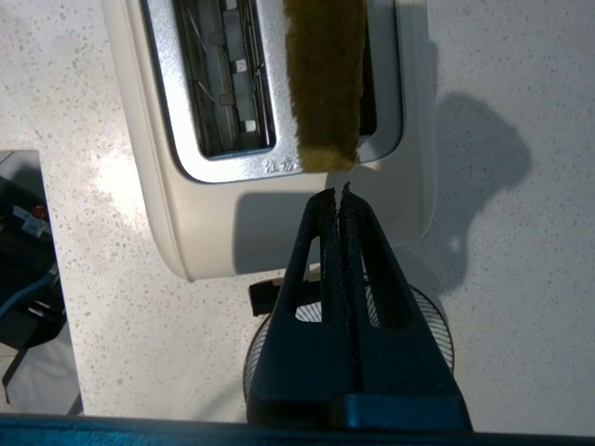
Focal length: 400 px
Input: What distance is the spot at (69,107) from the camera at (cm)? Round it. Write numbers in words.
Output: Twenty-eight centimetres
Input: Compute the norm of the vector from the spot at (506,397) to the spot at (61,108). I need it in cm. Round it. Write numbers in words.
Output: Forty-eight centimetres
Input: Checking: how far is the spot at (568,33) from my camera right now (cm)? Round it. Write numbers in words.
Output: Thirty-four centimetres
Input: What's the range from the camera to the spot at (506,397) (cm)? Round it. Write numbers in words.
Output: Forty-one centimetres
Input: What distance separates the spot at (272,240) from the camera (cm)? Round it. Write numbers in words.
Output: Seventeen centimetres
